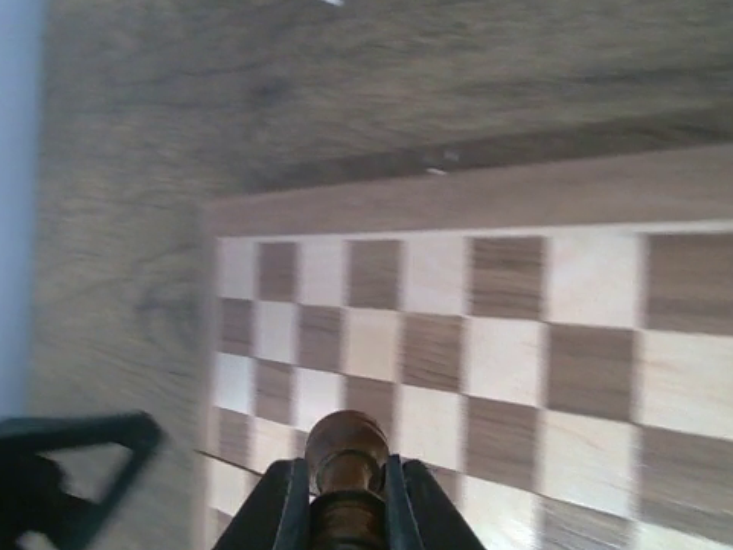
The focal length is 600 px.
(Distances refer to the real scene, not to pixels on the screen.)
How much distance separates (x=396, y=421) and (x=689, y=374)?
111 mm

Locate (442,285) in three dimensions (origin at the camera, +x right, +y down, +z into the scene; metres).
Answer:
(0.030, 0.004, 0.235)

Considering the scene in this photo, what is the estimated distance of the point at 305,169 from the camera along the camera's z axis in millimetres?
319

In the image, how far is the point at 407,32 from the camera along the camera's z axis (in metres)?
0.278

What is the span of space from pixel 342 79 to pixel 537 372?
7.06 inches

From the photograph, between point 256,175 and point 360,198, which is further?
point 256,175

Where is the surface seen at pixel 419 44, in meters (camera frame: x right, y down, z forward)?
(0.024, -0.105, 0.274)

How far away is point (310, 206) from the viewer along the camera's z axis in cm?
28.2

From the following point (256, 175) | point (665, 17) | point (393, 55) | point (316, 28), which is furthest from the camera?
point (256, 175)

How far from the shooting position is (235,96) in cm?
36.0

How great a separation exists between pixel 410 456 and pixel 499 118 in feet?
0.470

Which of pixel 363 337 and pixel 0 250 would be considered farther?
pixel 0 250

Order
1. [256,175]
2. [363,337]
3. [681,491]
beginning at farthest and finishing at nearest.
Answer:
[256,175], [363,337], [681,491]

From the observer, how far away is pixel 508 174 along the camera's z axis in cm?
21.8

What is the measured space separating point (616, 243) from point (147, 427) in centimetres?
17.7

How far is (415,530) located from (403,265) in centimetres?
18.2

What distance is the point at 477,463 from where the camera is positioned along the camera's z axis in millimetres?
223

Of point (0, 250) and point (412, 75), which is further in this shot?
point (0, 250)

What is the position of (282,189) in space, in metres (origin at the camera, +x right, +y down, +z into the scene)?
(-0.047, -0.048, 0.331)

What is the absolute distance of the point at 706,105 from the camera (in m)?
0.201

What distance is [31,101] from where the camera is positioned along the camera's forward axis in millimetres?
609

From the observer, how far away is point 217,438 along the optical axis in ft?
1.059

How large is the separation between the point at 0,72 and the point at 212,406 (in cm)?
48.0
